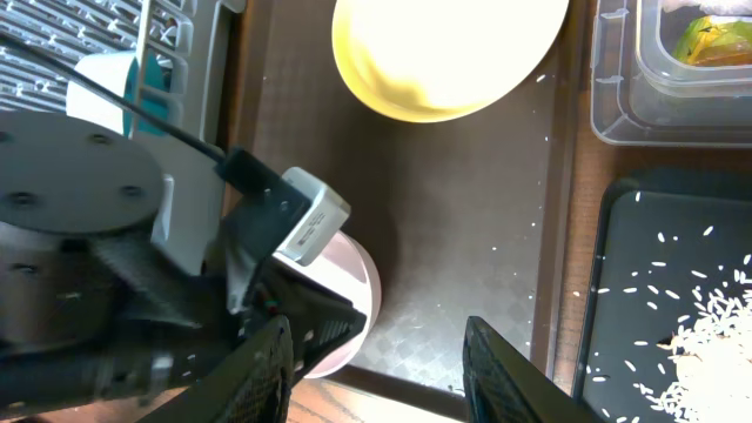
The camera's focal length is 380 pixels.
If the gripper moves 300 millimetres in the direction it points, is it still short of the black tray located at (690, 201), or not? (yes/no)
no
does the gripper need to shift left to line up with the black tray located at (690, 201)
(yes/no)
no
